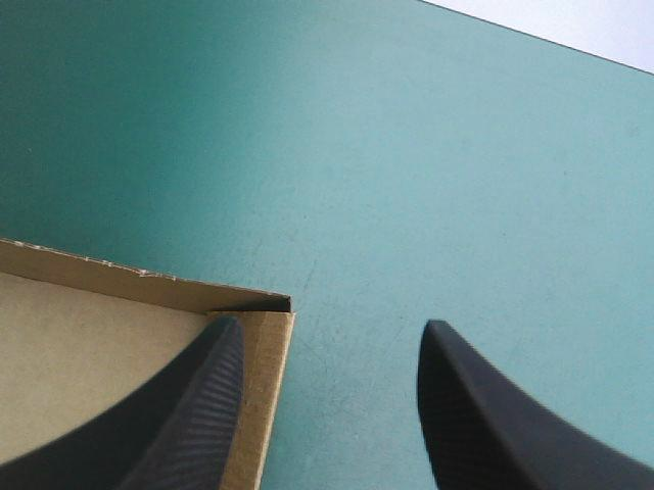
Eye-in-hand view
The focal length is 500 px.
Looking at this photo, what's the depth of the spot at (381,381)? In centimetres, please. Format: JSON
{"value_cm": 37.8}
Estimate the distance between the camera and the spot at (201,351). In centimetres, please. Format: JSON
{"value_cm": 9.8}
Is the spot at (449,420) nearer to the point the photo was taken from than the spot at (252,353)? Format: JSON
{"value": true}
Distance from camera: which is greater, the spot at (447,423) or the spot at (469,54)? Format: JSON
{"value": "spot at (469,54)"}
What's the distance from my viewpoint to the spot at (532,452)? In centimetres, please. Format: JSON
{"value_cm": 6.9}
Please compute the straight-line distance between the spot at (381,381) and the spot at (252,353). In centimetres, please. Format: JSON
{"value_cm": 12.7}
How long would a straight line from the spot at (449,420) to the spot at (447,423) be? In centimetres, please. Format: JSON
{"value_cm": 0.2}
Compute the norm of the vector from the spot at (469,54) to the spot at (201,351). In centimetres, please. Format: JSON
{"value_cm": 45.6}
